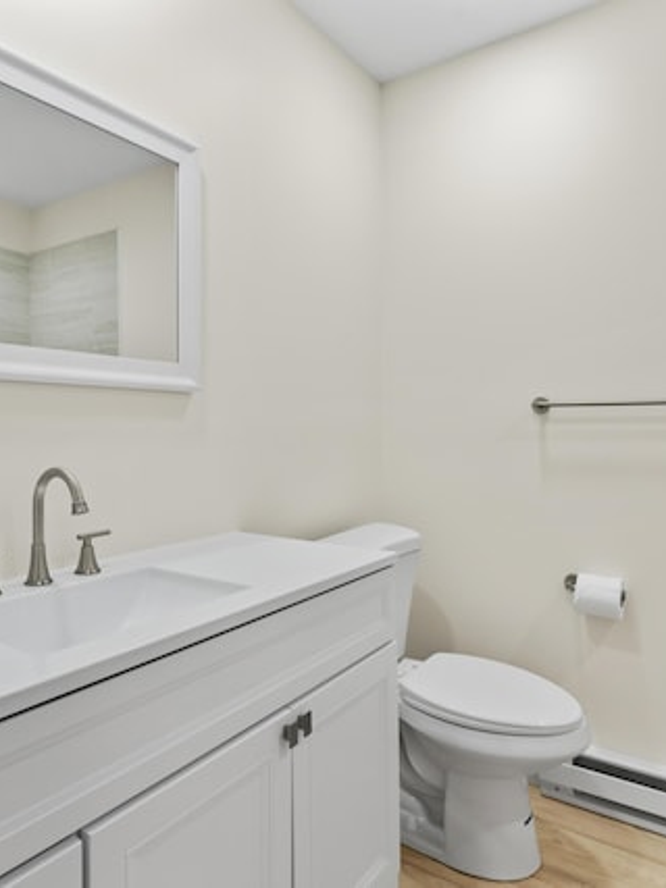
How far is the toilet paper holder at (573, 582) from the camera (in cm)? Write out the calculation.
Endpoints: (562, 581), (626, 592)
True size ≈ 20.2 cm
Apparent size = √((626 − 562)² + (592 − 581)²) = 65 px
Focal length ≈ 610 px
Depth = focal length × true size ÷ apparent size = 610 × 20.2 ÷ 65 = 189.6 cm
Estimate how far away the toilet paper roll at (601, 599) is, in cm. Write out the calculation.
Endpoints: (571, 595), (626, 595)
True size ≈ 16.2 cm
Apparent size = 626 − 571 = 55 px
Depth = focal length × true size ÷ apparent size = 610 × 16.2 ÷ 55 = 179.7 cm
